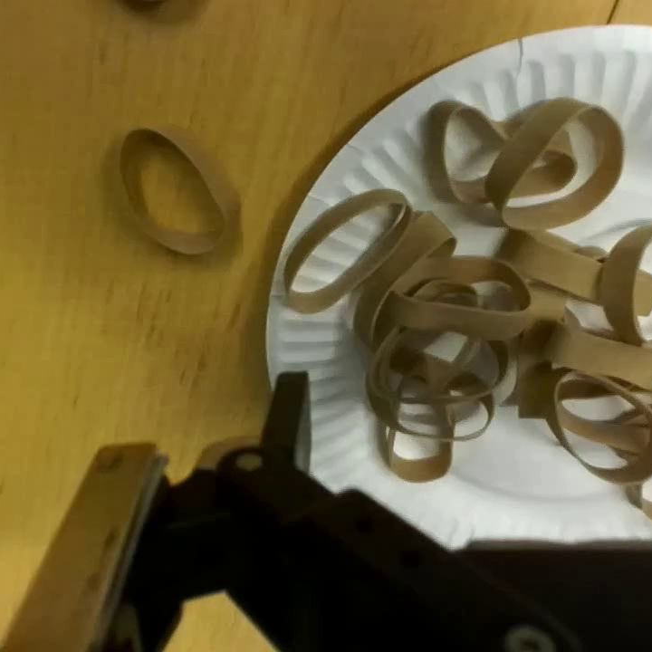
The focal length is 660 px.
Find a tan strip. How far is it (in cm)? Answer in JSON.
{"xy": [191, 243], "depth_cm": 25.3}
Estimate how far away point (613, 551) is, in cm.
9.5
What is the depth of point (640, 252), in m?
0.218
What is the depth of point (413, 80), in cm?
22.1
